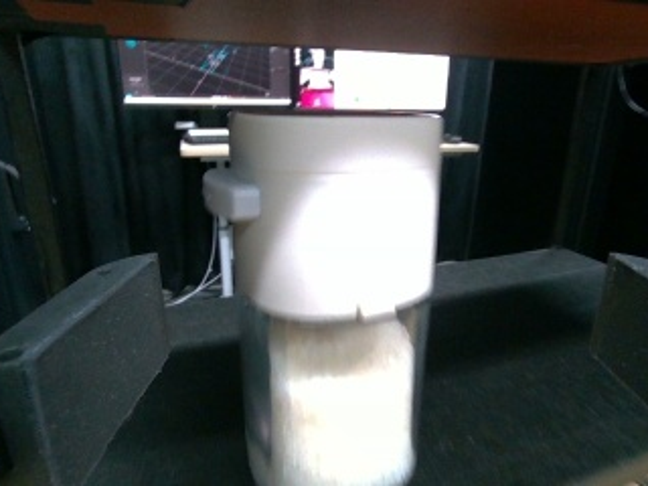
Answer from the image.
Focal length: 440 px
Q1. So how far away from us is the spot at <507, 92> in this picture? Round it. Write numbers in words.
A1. One hundred sixteen centimetres.

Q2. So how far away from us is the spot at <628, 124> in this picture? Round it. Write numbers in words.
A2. One hundred fourteen centimetres.

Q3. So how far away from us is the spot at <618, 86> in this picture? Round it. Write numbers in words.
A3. One hundred fifteen centimetres.

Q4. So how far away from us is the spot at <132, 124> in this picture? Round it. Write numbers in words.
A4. One hundred sixty-nine centimetres.

